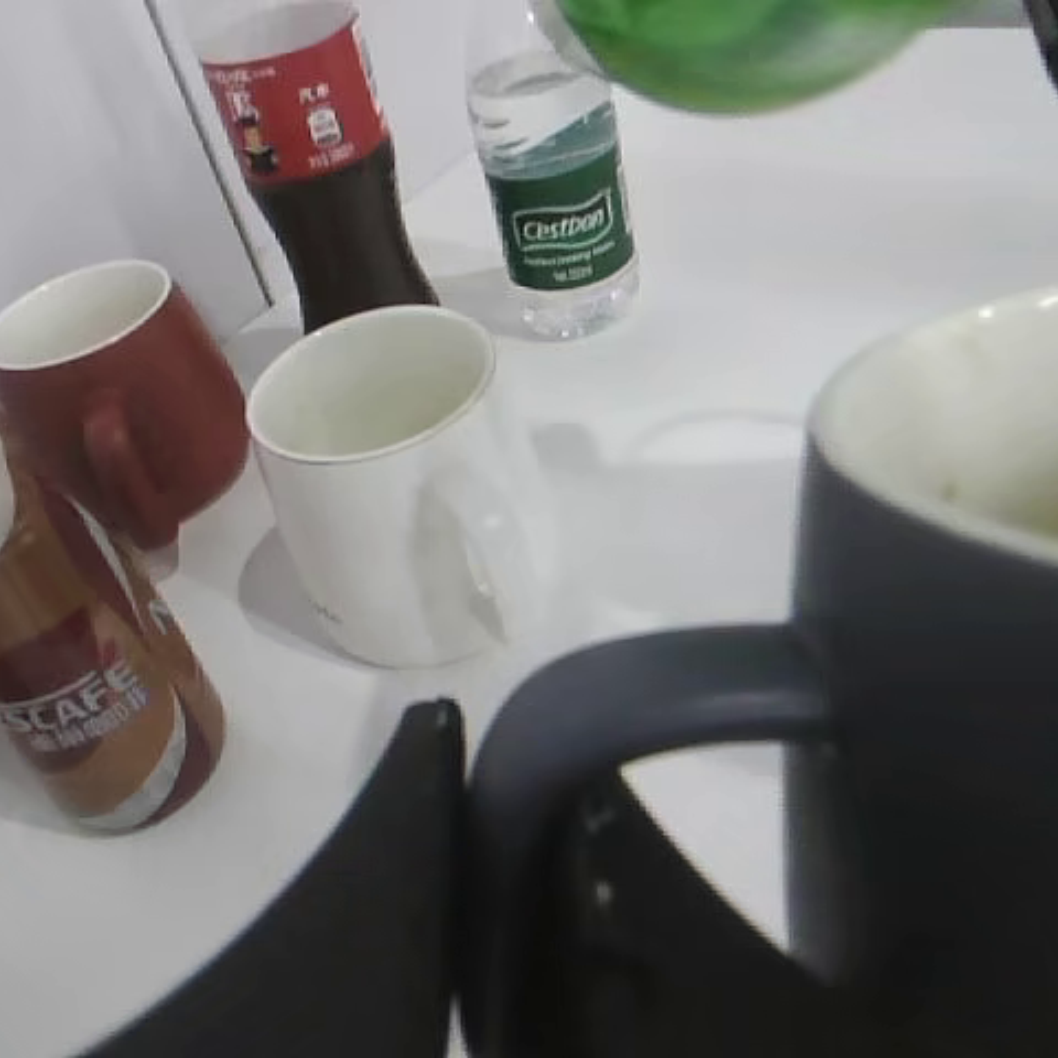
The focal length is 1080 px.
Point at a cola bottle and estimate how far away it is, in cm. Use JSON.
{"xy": [309, 146], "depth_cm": 40.6}
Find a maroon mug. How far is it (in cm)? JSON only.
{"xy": [115, 400], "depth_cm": 40.8}
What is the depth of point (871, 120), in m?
0.582
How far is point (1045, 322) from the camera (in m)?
0.116
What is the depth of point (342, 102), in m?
0.401
